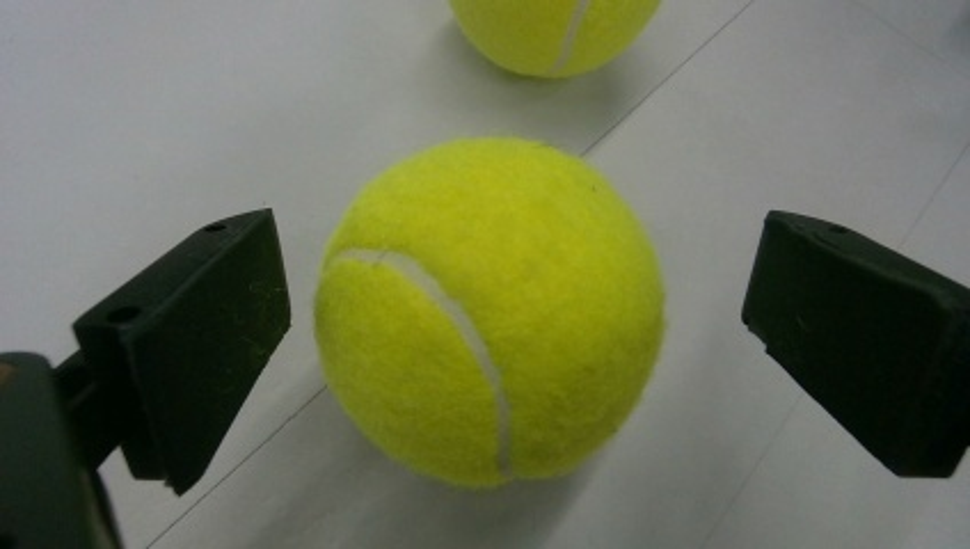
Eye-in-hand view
Estimate the camera's range to the tennis ball at column 490, row 305.
=> About 6.9 centimetres
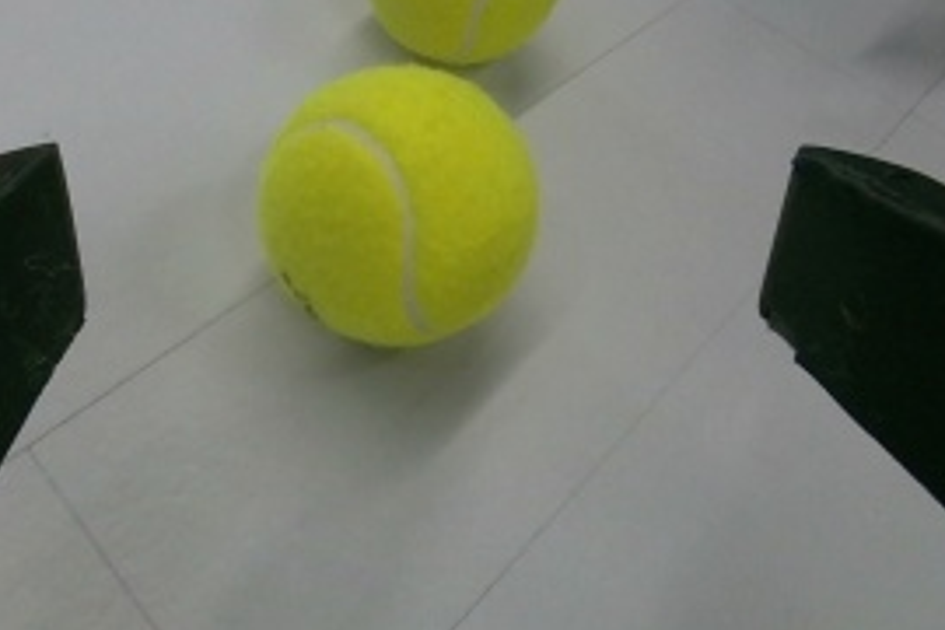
Estimate the camera's range to the tennis ball at column 397, row 173.
=> About 15.4 centimetres
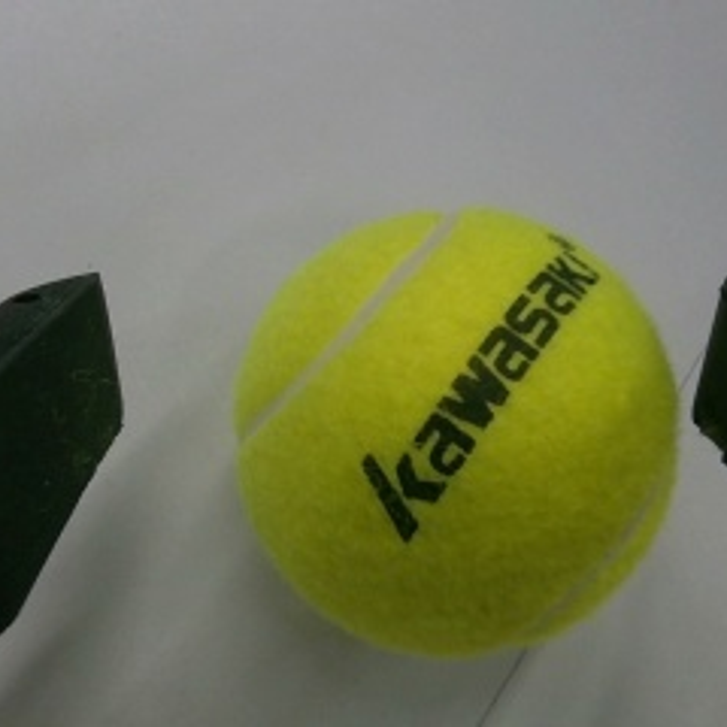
Estimate the camera's range to the tennis ball.
=> About 6.9 centimetres
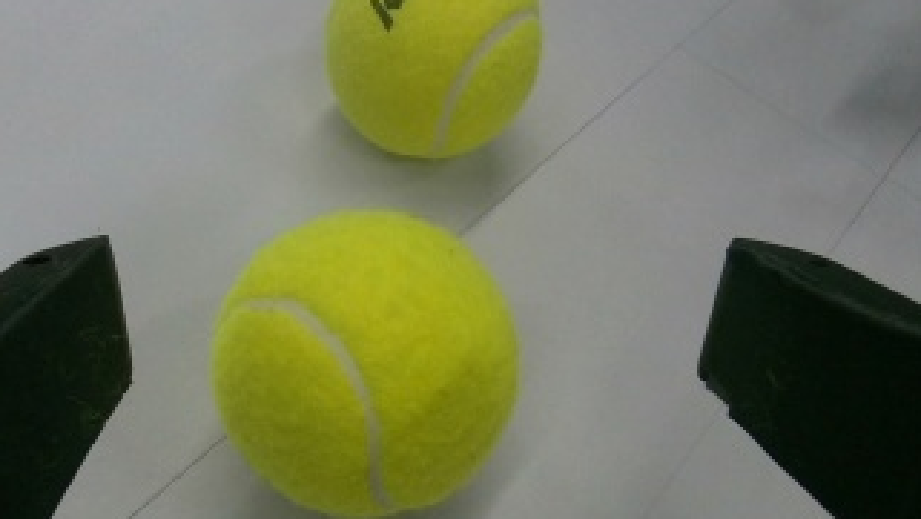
Estimate the camera's range to the tennis ball at column 365, row 356.
=> About 10.8 centimetres
